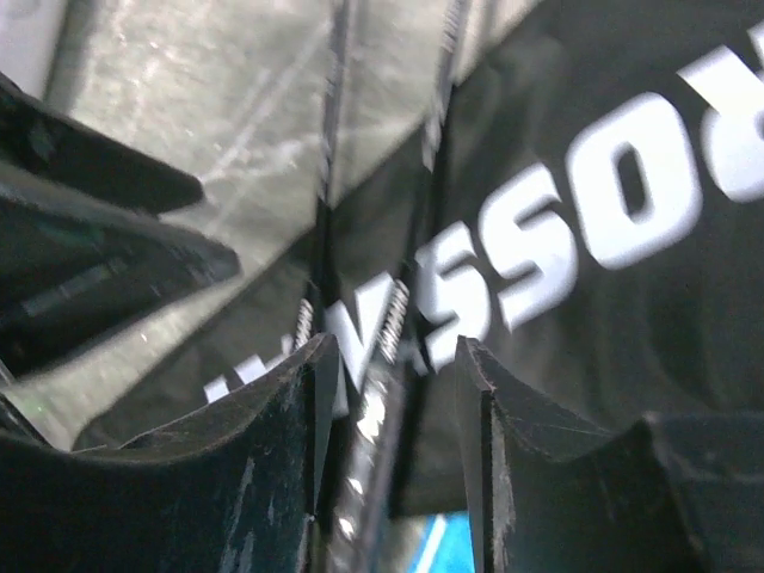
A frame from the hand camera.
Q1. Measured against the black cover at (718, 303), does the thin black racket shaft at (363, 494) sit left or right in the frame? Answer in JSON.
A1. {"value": "left"}

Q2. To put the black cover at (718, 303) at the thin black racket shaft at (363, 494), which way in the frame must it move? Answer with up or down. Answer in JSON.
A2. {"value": "down"}

